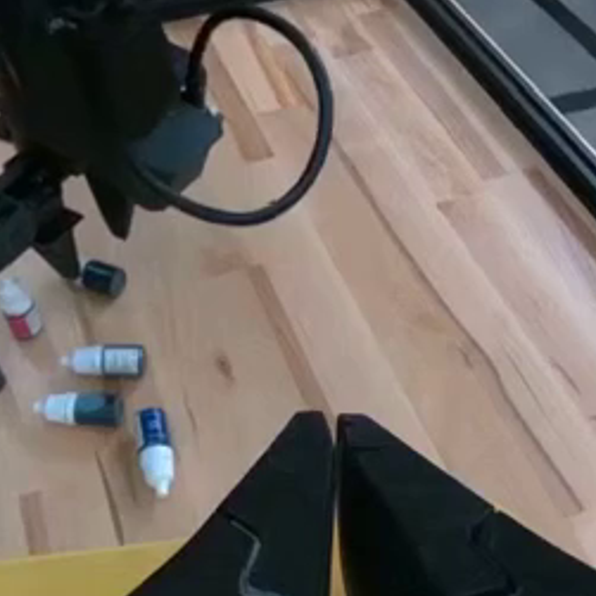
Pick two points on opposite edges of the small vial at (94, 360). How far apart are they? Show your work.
Physical size: about 5.0 cm
Endpoints: (60, 360), (143, 360)
Apparent size = 143 - 60 = 83 px
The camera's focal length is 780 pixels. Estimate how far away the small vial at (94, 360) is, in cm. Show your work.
Distance from the camera = focal length * physical size / apparent size = 780 * 5.0 / 83 = 47.0 cm
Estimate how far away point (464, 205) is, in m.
0.54
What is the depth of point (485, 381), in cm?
44.9
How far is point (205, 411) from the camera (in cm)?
43.9
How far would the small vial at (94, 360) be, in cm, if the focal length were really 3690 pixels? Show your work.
Distance from the camera = focal length * physical size / apparent size = 3690 * 5.0 / 83 = 222.3 cm
